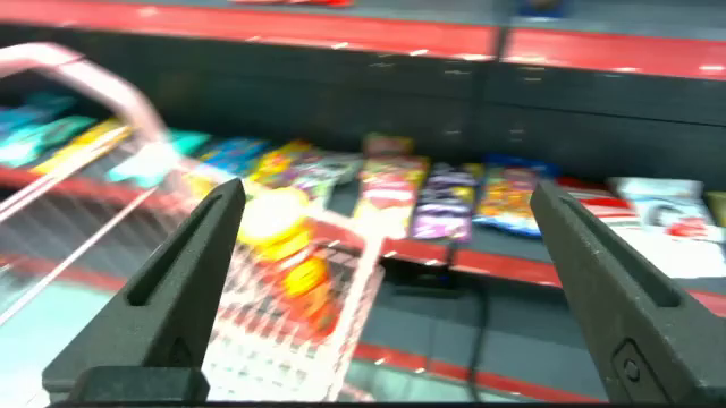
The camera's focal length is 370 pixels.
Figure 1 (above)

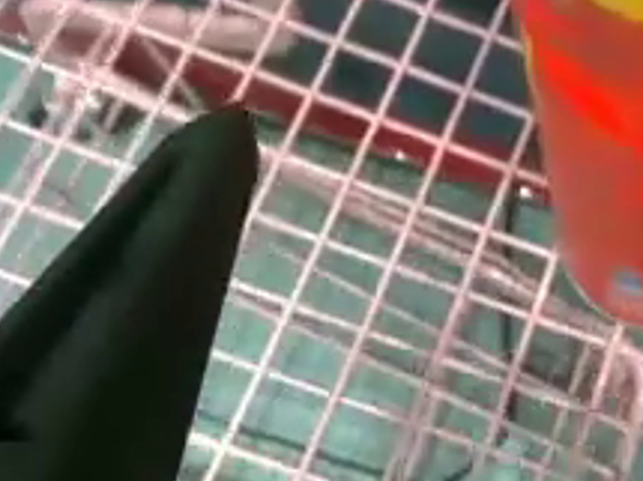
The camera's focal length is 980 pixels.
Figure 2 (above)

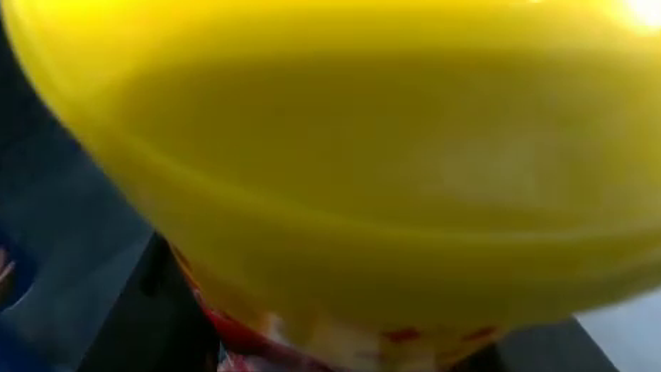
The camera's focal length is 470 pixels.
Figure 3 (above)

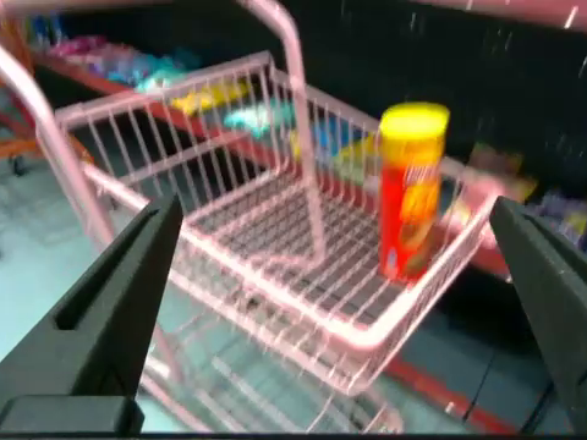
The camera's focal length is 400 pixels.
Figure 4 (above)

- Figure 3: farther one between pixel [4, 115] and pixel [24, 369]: pixel [4, 115]
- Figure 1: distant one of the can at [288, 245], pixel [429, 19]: pixel [429, 19]
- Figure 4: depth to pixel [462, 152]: 976 millimetres
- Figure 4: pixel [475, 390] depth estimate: 909 millimetres
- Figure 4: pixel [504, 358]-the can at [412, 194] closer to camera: the can at [412, 194]
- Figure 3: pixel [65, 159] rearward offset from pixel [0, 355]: 258 millimetres
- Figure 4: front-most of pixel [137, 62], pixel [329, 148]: pixel [329, 148]
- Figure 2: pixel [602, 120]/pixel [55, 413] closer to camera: pixel [55, 413]
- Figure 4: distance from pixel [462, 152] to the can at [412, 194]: 624 millimetres
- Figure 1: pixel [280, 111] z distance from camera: 960 millimetres
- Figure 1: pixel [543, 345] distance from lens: 1028 millimetres
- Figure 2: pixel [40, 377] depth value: 99 millimetres
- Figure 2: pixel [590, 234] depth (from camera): 240 millimetres
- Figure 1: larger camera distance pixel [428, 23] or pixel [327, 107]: pixel [327, 107]
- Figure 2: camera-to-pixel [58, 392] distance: 96 millimetres
